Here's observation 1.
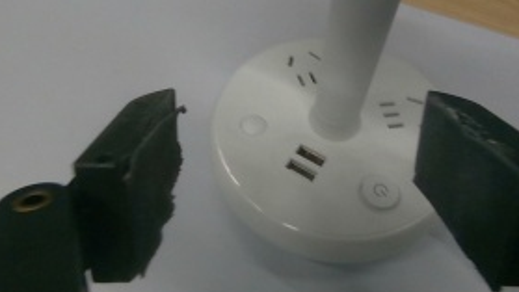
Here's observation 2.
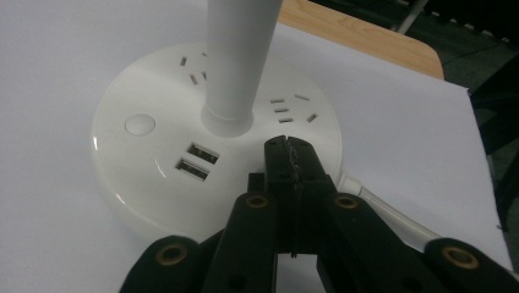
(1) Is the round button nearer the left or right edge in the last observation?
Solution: left
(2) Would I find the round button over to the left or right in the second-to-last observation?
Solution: right
